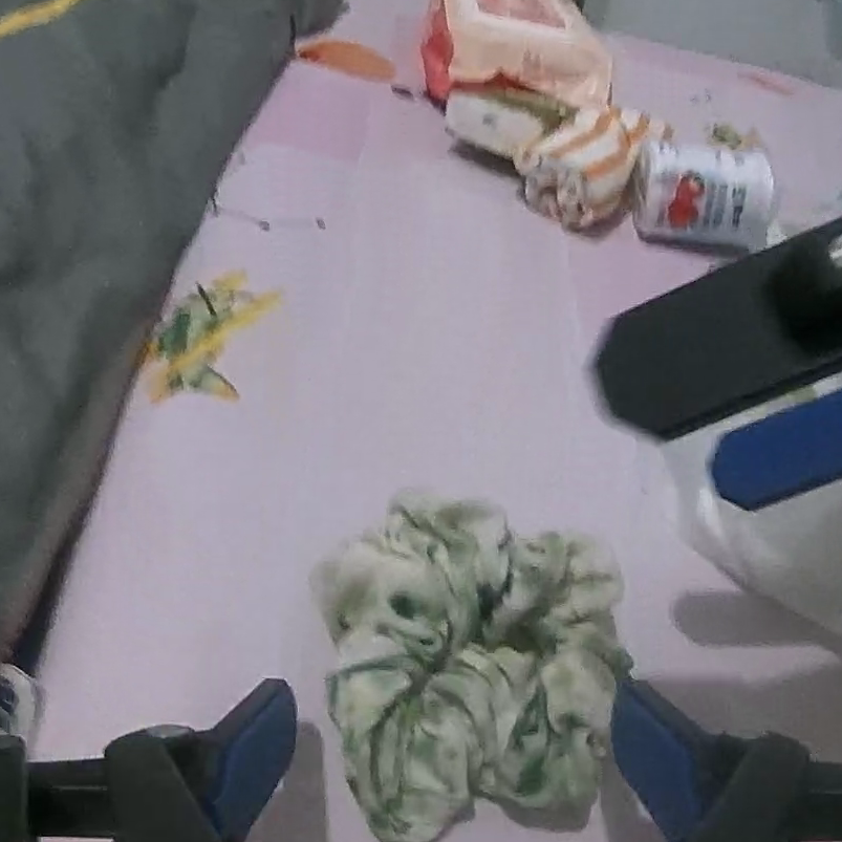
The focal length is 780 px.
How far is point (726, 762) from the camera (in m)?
0.098
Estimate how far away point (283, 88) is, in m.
0.384
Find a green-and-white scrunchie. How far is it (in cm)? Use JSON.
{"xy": [478, 651], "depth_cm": 16.8}
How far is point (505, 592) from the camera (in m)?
0.174
